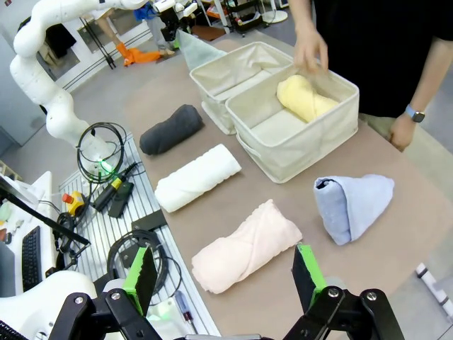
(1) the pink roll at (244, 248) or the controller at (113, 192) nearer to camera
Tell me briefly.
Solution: The pink roll.
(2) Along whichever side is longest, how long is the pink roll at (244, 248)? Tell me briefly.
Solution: Maybe 21.2cm.
